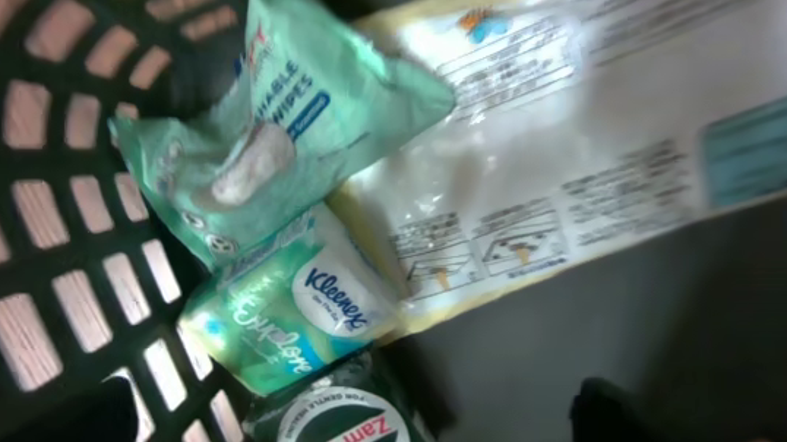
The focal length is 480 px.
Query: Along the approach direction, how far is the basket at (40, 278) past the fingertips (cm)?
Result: 4.8 cm
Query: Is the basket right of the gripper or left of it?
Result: Left
